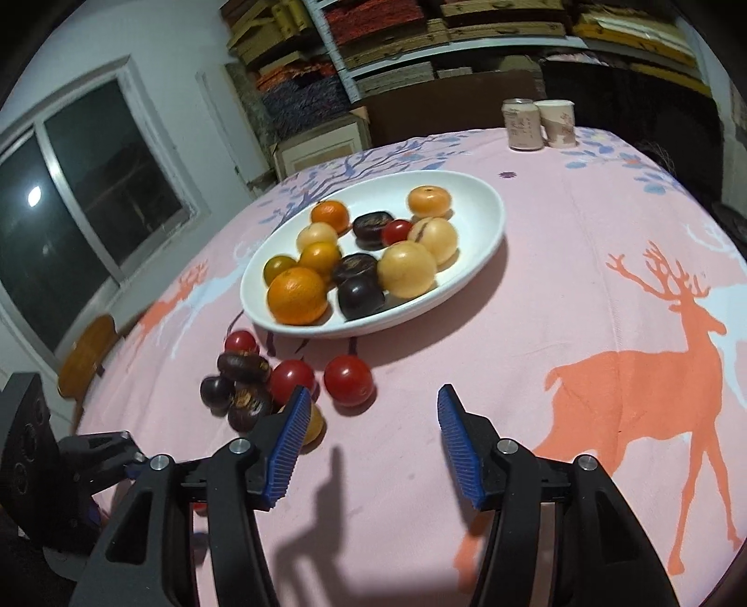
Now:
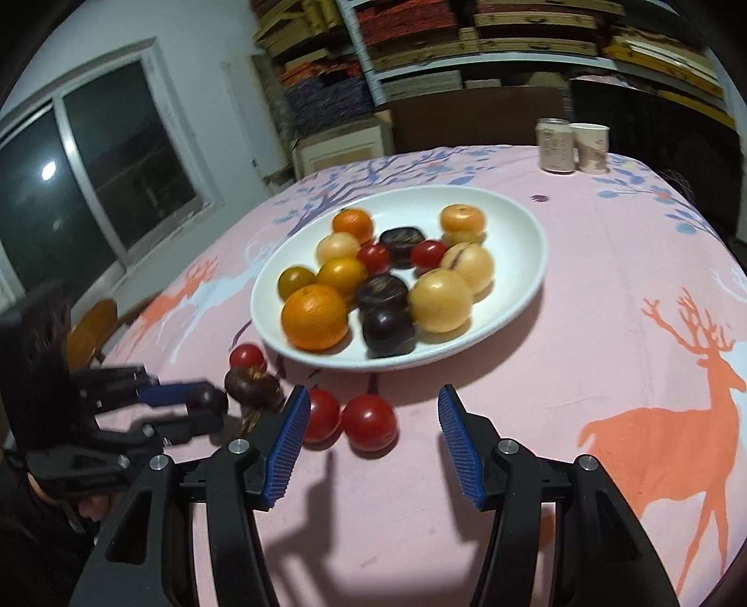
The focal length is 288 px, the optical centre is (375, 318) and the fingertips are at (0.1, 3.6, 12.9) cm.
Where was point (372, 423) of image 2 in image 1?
[350, 378]
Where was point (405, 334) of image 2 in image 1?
[377, 300]
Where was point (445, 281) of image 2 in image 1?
[409, 250]
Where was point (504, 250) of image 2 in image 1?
[469, 223]
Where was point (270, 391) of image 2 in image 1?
[257, 365]
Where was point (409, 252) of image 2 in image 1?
[380, 233]
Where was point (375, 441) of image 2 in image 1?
[353, 395]
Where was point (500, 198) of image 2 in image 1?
[462, 176]
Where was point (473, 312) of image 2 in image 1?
[438, 277]
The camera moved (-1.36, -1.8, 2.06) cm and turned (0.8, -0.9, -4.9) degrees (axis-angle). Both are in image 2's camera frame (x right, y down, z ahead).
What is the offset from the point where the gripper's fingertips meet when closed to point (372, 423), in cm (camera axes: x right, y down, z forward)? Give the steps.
Same point in image 1: (350, 378)
Lens distortion: too large to triangulate
Depth by eye: about 13.5 cm
Right of the camera: about -0.1 cm
Down from the camera: about 5.1 cm
From the fingertips = (right, down, depth) - fingertips = (-0.1, 5.1, 13.5) - (0.1, 3.6, 12.9) = (-0.2, 1.5, 0.6) cm
Between the fingers? maybe
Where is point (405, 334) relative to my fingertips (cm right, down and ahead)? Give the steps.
Same point in image 1: (377, 300)
Lens distortion: small
Without the rotation = (377, 300) rotated by (-0.8, 0.9, 4.9) degrees = (383, 304)
Shift in y = 304 - 334 = -30 px
Pixels from centre = 304 - 318 = -14 px
Depth = (focal length * move down - pixels from centre * move ahead) / shift = (288 * (-1.8) - (-14) * 2.06) / (-30) = (-518.4 - (-28.84)) / (-30) = -489.56 / (-30) = 16.3 cm
Right of the camera = (x - centre x) * depth / focal length = (405 - 375) * 16.3 / 288 = 1.7 cm
Down from the camera = (y - centre y) * depth / focal length = (334 - 318) * 16.3 / 288 = 0.9 cm
From the fingertips = (right, down, depth) - fingertips = (1.7, 0.9, 16.3) - (0.1, 3.6, 12.9) = (1.6, -2.7, 3.4) cm
Between the fingers? no
